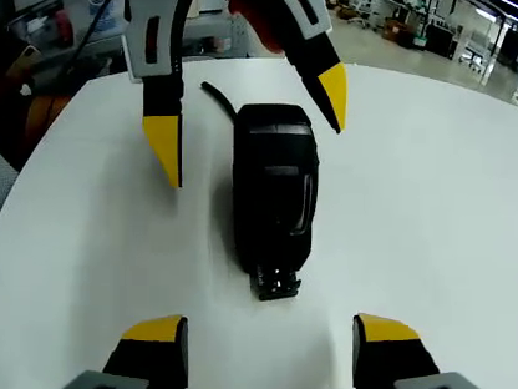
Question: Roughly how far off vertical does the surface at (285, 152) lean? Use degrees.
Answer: 62

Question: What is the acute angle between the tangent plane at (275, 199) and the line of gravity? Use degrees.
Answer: 32

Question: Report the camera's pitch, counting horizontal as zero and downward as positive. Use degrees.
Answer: 49

